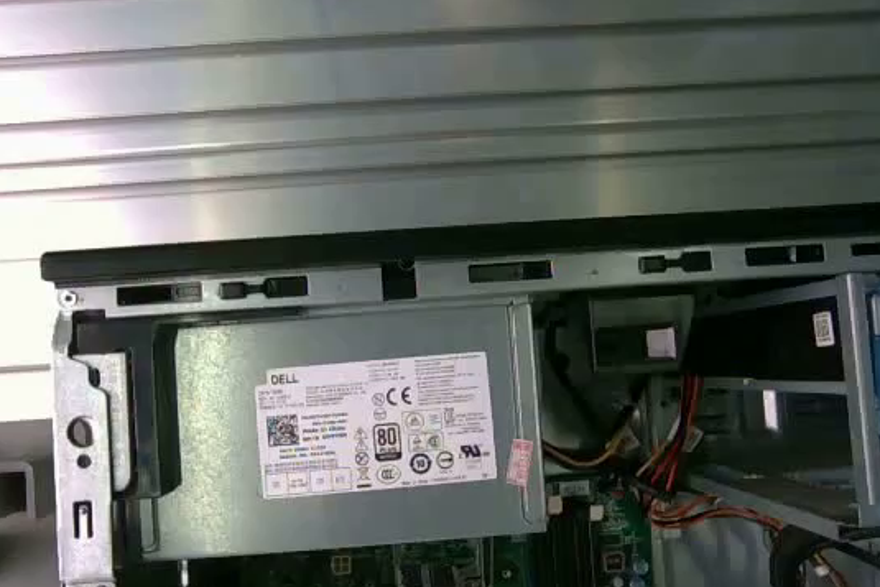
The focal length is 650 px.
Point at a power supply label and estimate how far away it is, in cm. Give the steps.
Position in the image: (390, 423)
Opposite edges: (259, 434), (490, 416)
Apparent size = √((490 - 259)² + (434 - 416)²) = 232 px
Actual size ≈ 7.6 cm
Distance = focal length · actual size / apparent size = 650 · 7.6 / 232 = 21.3 cm
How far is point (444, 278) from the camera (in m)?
0.208
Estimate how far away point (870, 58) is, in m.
0.395
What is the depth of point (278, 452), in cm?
21.4
